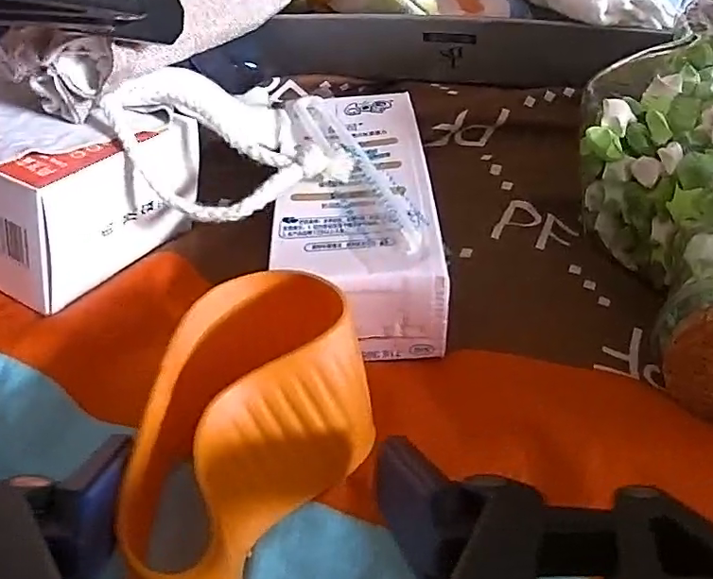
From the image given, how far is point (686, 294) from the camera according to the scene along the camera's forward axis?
0.187 metres

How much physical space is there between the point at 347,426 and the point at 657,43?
21.2cm

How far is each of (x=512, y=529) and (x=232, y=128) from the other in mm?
186

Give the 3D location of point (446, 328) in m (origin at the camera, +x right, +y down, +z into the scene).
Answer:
(0.029, 0.012, 0.224)

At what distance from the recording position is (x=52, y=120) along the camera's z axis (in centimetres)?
21.0

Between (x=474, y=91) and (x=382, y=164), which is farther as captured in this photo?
(x=474, y=91)

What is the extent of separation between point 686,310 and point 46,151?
194 mm

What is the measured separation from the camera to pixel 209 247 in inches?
9.67

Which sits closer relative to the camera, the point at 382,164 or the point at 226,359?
the point at 226,359

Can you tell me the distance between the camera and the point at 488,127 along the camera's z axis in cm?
29.5

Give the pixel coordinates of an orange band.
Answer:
(249, 400)

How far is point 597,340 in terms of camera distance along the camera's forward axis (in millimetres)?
217

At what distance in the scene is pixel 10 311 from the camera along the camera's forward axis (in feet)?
0.662

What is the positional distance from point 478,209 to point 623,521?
195 millimetres

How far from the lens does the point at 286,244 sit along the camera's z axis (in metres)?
0.212

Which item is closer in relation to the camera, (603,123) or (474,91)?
(603,123)

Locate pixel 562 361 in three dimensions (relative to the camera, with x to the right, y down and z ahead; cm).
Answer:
(6.4, 2.2, 21.1)

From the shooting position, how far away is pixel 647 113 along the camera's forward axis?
0.224 meters
